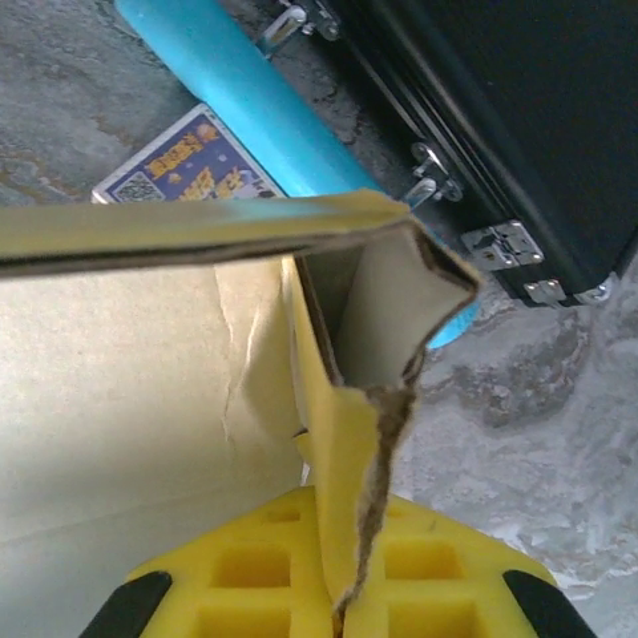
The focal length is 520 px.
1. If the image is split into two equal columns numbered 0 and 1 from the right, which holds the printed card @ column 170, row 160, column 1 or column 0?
Column 1
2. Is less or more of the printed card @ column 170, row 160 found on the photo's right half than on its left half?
Less
